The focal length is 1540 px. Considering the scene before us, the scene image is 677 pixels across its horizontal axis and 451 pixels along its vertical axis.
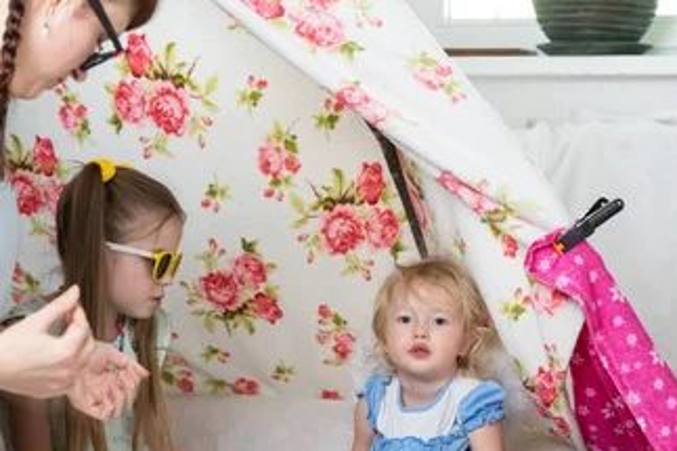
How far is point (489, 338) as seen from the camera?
2.21 meters

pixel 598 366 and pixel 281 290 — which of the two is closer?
pixel 598 366

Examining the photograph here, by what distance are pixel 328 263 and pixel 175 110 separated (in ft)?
1.18

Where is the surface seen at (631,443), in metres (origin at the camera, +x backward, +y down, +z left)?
(-2.16, 0.31, -0.41)

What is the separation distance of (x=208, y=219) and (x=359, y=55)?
607 mm

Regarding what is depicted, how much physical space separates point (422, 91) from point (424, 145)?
0.07m

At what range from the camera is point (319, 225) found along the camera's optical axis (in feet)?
8.33

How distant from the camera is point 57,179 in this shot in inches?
99.3

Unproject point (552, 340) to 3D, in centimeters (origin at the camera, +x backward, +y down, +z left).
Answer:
(-206, 15, -29)

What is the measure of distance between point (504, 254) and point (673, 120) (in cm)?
105

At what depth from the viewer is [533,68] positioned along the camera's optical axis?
3176 millimetres

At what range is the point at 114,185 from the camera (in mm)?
2132

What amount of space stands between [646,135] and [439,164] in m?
1.05

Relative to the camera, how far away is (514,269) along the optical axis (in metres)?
2.08

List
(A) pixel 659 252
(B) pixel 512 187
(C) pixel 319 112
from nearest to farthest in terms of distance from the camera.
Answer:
(B) pixel 512 187
(C) pixel 319 112
(A) pixel 659 252

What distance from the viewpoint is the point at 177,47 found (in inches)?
95.6

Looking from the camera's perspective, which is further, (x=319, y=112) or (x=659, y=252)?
(x=659, y=252)

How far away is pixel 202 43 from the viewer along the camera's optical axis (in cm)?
242

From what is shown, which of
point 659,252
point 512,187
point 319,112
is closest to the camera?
point 512,187

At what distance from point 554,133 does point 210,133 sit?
0.85m

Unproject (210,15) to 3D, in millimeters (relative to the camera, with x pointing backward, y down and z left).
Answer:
(-2406, -324, 198)

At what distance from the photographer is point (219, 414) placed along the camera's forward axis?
257cm

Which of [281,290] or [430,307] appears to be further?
[281,290]
